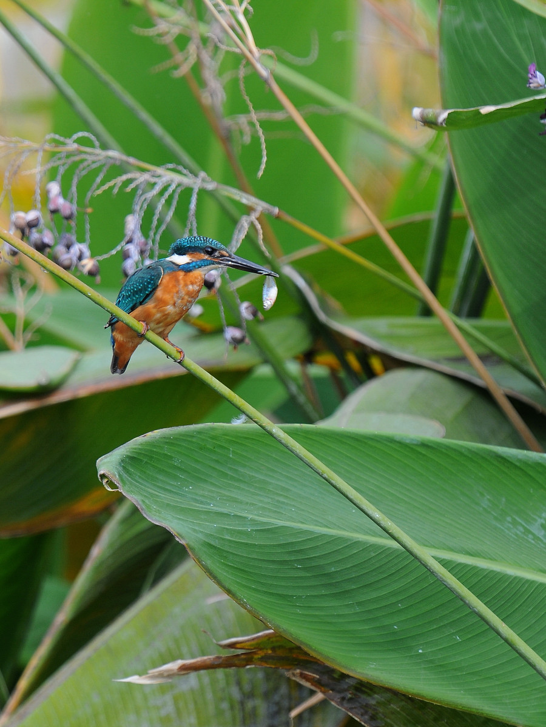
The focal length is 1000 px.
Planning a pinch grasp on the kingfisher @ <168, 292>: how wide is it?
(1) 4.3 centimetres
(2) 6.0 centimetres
(2) 6.0 centimetres
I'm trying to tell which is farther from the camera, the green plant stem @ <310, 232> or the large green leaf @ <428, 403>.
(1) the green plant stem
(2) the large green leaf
(2) the large green leaf
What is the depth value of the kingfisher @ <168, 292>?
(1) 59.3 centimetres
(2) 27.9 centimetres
(1) 59.3 centimetres
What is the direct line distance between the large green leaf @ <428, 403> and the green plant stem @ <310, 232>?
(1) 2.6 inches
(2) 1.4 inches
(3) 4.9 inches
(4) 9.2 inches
(4) 9.2 inches
